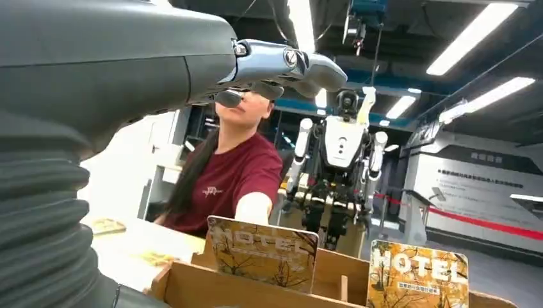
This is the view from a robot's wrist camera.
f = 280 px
**Question:** For this image, determine the depth of the surface at [344, 133]. (in m)
**Answer:** roughly 1.99 m

